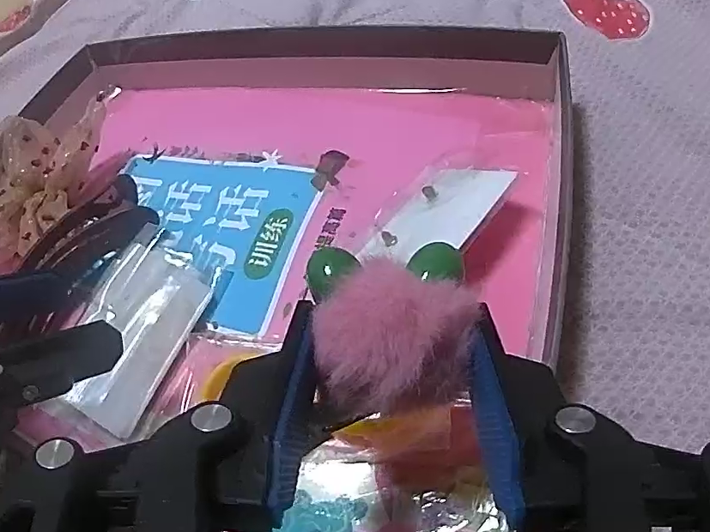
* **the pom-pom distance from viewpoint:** 3.9 inches
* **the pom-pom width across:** 1.3 inches
